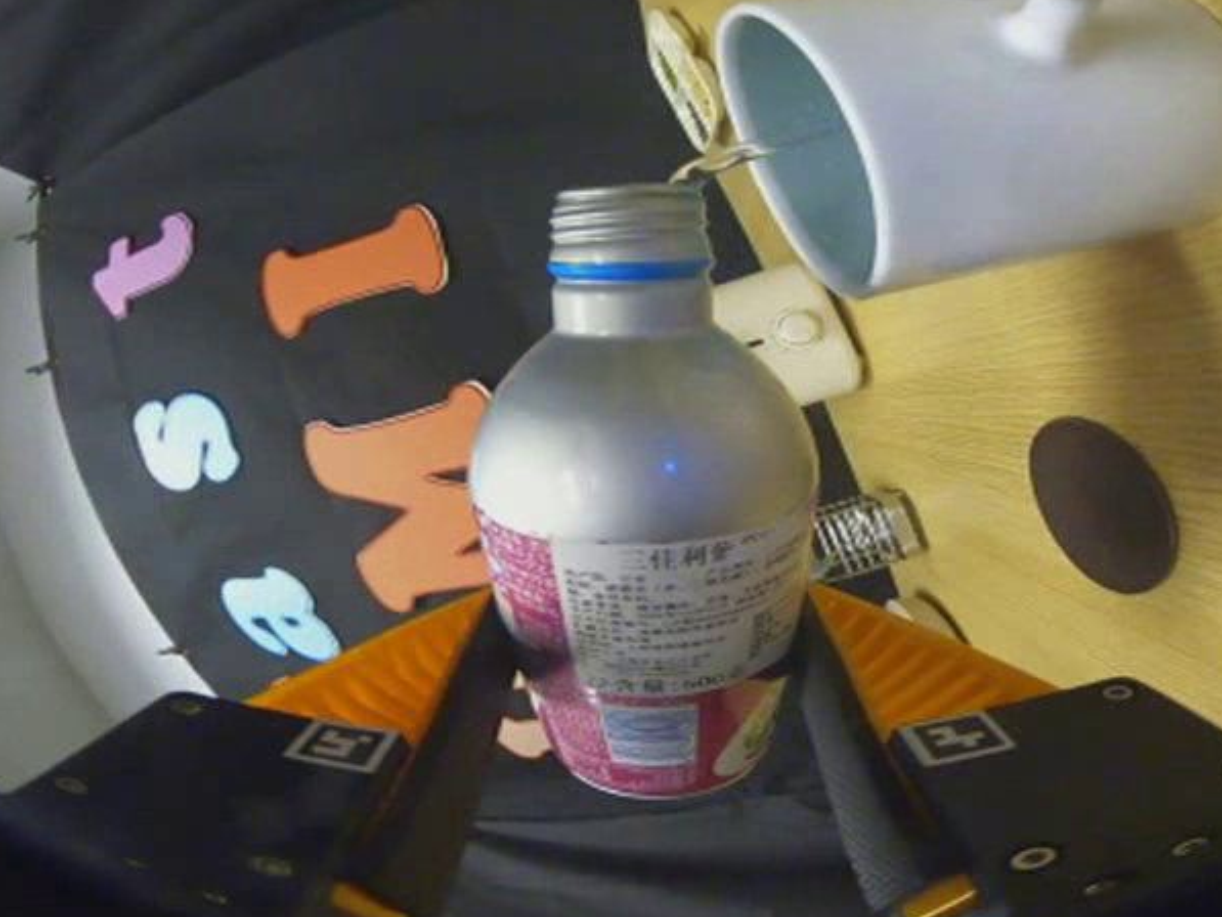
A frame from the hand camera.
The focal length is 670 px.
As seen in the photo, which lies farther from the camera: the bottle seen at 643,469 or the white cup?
bottle
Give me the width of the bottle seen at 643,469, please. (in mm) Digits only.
56
